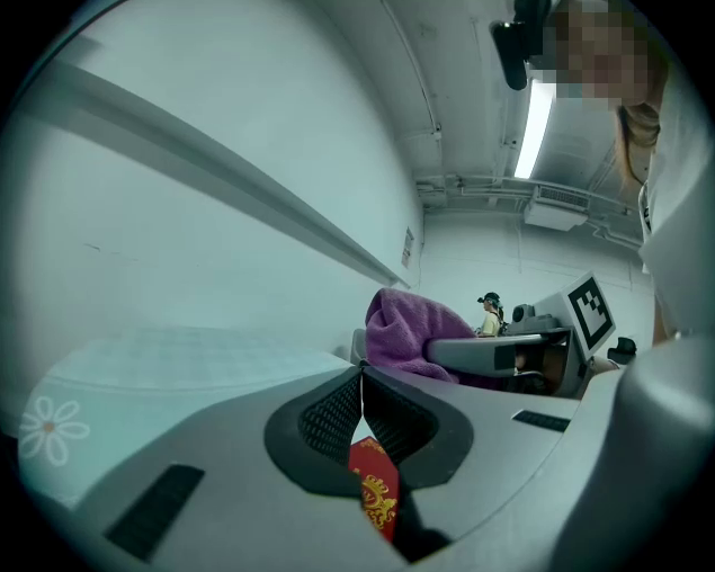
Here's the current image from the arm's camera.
From the lens, the cloth near (x=408, y=330) is about 6 in away.
Measured from the camera, the spot at pixel (x=300, y=279) is 41 in away.
By my estimate, the spot at pixel (x=242, y=148) is 18 in from the camera.
